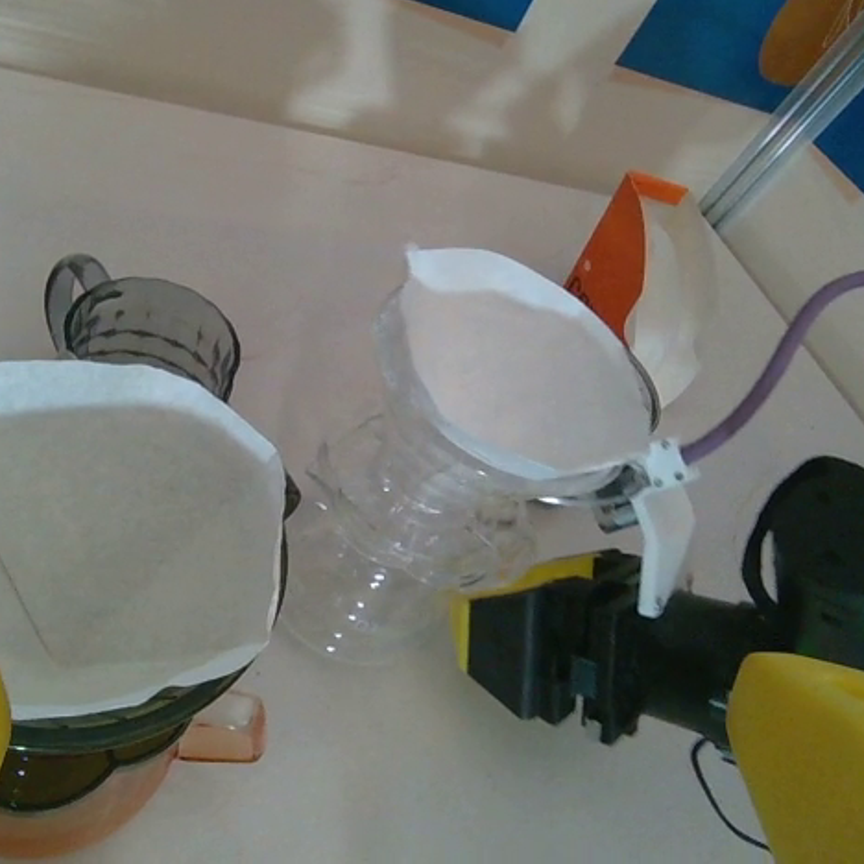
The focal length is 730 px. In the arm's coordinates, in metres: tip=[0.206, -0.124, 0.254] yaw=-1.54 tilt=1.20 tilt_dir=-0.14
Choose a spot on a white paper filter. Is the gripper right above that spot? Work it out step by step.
White paper filter: pixel (61, 514)
Where the gripper would land: below the picture
Error right in the picture ≈ -0.051 m
Error up in the picture ≈ 0.081 m
Picture right, in the arm's axes = (cos(yaw), sin(yaw)) = (cos(-1.54), sin(-1.54)) = (0.031, -1.000)
Picture up, in the arm's axes = (-sin(yaw), cos(yaw)) = (1.000, 0.031)
Move = error right × picture right + error up × picture up = -0.051 × (0.031, -1.000) + 0.081 × (1.000, 0.031) = (0.079, 0.054) m
New position = tip + move = (0.206, -0.124) + (0.079, 0.054) = (0.285, -0.070) m
Length of the move = √(0.079² + 0.054²) = 0.096 m
Lined up (within 0.02 m)? 0.096 ≥ 0.02, so no
